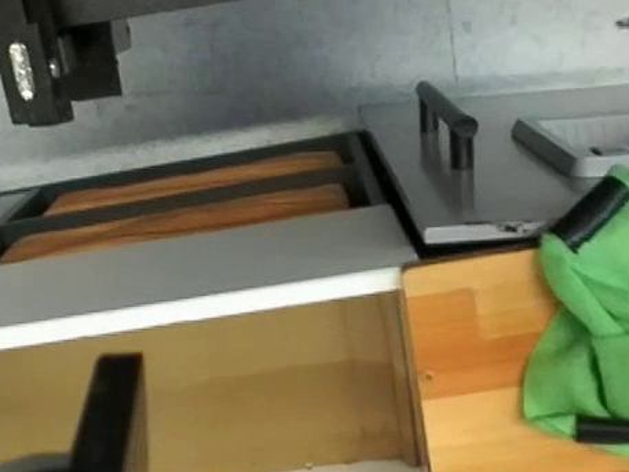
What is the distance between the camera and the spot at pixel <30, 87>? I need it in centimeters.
33.3 cm
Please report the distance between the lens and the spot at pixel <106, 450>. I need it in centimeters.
12.3 cm
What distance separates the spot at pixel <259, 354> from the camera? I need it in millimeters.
670 mm
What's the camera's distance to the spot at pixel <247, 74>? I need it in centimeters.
103.2 cm
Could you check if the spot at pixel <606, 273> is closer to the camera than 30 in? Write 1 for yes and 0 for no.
1
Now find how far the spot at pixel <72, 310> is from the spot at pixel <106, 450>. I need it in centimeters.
46.7 cm
